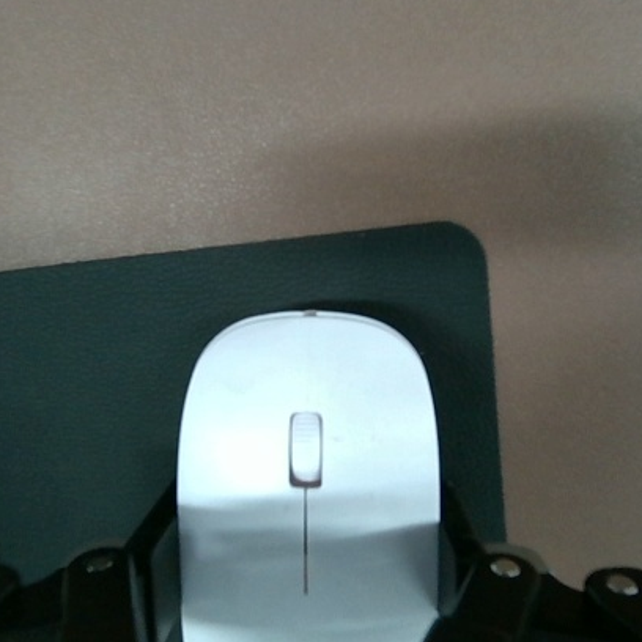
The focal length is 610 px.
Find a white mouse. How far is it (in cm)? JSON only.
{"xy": [309, 468], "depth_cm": 13.3}
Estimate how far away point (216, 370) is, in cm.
13.5
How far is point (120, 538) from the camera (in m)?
0.170
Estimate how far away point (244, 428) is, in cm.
13.3
